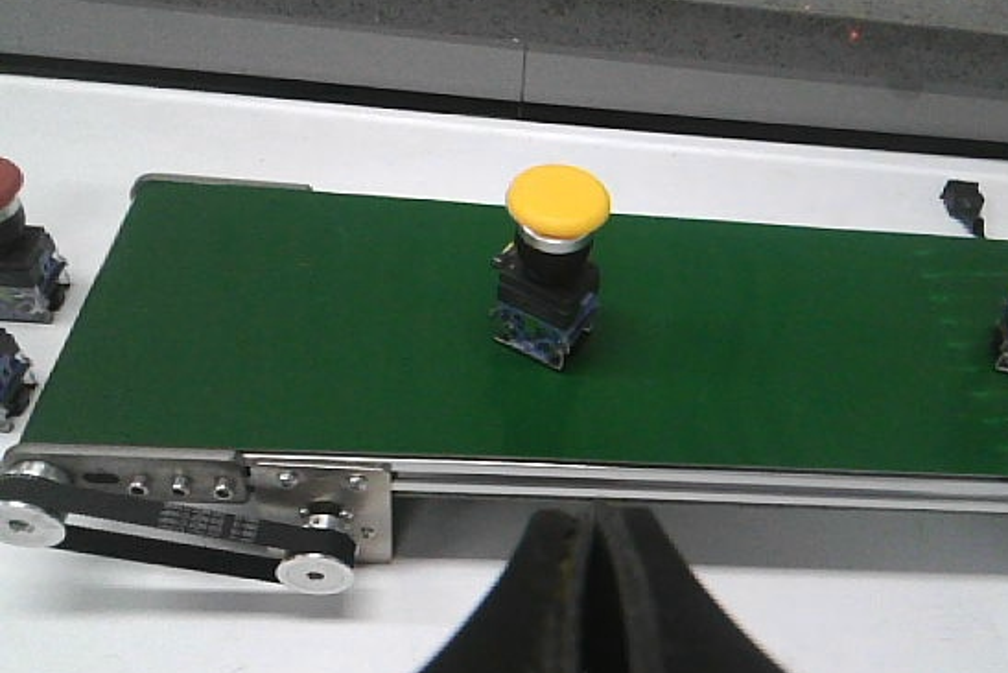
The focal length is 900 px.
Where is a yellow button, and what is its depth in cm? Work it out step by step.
Pixel: (555, 200)
Opposite edges: (507, 201), (609, 201)
Span in pixels = 609 - 507 = 102 px
Actual span: about 3.7 cm
Depth = focal length * actual span / span in pixels = 900 * 3.7 / 102 = 32.6 cm
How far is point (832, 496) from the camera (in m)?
0.355
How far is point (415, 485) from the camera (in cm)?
33.7
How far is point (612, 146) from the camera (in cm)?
59.4
